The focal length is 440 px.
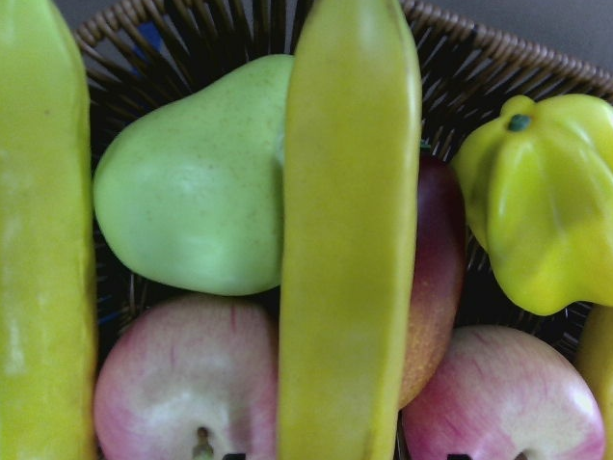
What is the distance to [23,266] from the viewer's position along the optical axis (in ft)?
0.436

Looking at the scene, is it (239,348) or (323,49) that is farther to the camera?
(239,348)

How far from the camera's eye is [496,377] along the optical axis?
17.5 centimetres

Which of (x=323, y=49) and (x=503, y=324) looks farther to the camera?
(x=503, y=324)

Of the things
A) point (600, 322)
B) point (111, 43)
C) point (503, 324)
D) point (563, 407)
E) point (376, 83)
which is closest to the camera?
point (376, 83)

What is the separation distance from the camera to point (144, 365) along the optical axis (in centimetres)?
14.8

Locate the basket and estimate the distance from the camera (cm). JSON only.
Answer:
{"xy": [499, 55], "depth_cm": 15.4}

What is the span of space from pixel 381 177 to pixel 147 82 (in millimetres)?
105

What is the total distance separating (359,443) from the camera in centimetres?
12.8

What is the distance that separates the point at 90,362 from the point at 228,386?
5.2cm

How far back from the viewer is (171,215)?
5.10 inches

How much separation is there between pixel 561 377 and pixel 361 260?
119mm

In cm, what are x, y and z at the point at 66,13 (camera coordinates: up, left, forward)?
(8.5, 9.4, 17.2)

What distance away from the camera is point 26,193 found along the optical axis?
4.87 inches

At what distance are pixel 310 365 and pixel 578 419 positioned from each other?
4.64 inches

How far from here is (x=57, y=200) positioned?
128mm

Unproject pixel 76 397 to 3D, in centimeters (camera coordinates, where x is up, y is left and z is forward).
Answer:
(-5.8, 7.9, 15.4)

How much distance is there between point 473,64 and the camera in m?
0.161
